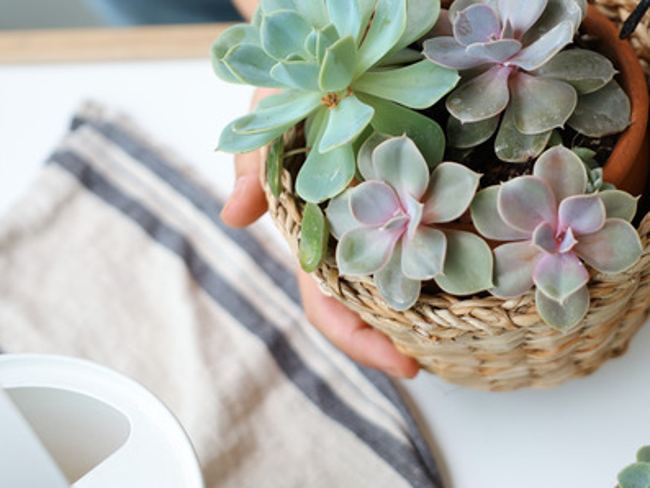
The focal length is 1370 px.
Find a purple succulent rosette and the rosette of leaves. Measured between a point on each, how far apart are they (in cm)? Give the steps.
Purple succulent rosette: pixel (524, 71), depth ~ 67.9 cm
Rosette of leaves: pixel (336, 69), depth ~ 63.2 cm
Offset across the image ~ 8.8 cm
Depth offset = 67.9 - 63.2 = 4.7 cm
Distance = sqrt(offset across the image**2 + depth offset**2) = sqrt(8.8**2 + 4.7**2) = 10.0 cm
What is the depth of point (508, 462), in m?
0.815
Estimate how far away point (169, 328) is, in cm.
86.4
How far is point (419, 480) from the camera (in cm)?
79.5
